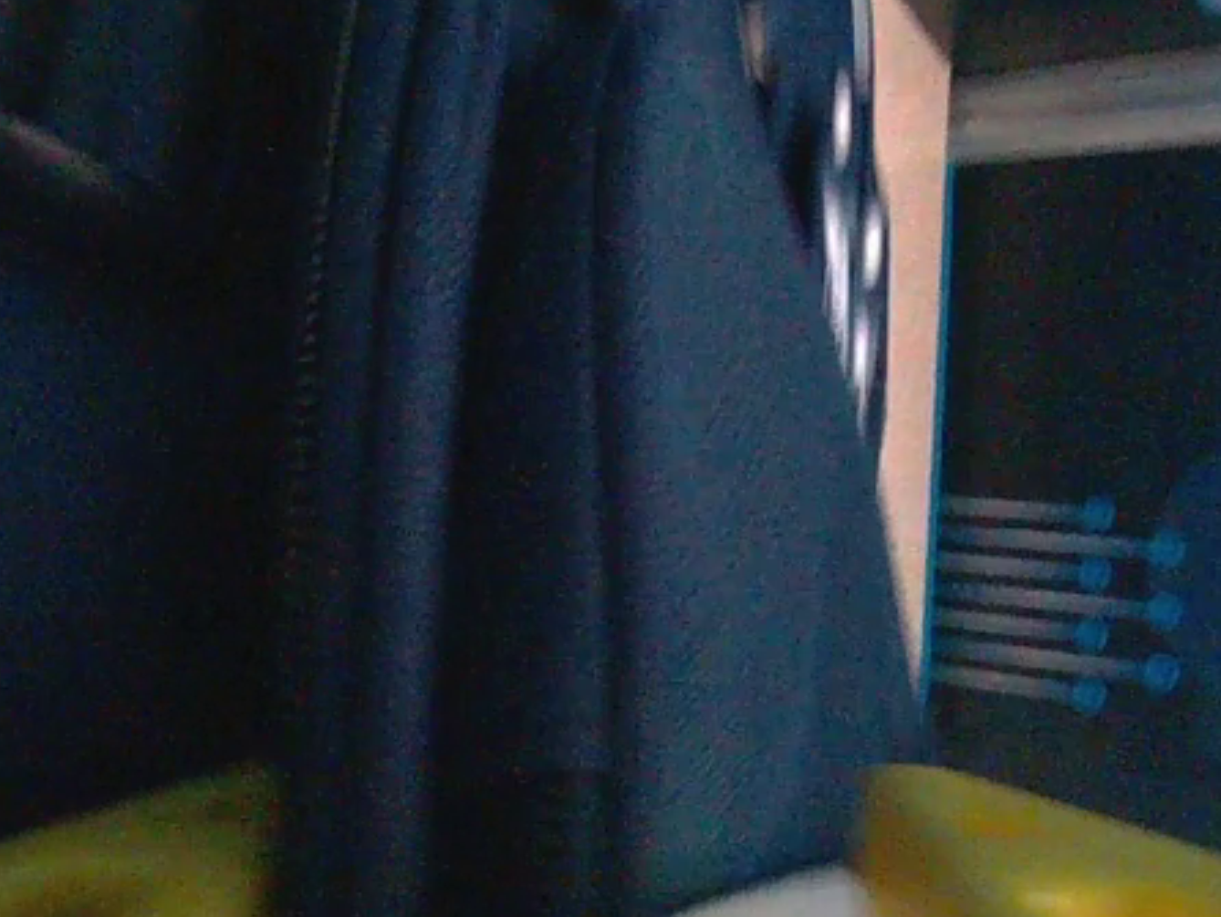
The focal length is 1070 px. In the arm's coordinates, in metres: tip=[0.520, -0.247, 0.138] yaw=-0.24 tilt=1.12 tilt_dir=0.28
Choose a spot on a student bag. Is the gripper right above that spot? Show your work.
Student bag: at (537, 318)
Where the gripper would land: (605, 816)
Error right in the picture ≈ -0.009 m
Error up in the picture ≈ 0.043 m
Picture right, in the arm's axes = (cos(yaw), sin(yaw)) = (cos(-0.24), sin(-0.24)) = (0.971, -0.238)
Picture up, in the arm's axes = (-sin(yaw), cos(yaw)) = (0.238, 0.971)
Move = error right × picture right + error up × picture up = -0.009 × (0.971, -0.238) + 0.043 × (0.238, 0.971) = (0.001, 0.044) m
New position = tip + move = (0.520, -0.247) + (0.001, 0.044) = (0.521, -0.203) m
Length of the move = √(0.001² + 0.044²) = 0.044 m
Lined up (within 0.02 m)? 0.044 ≥ 0.02, so no
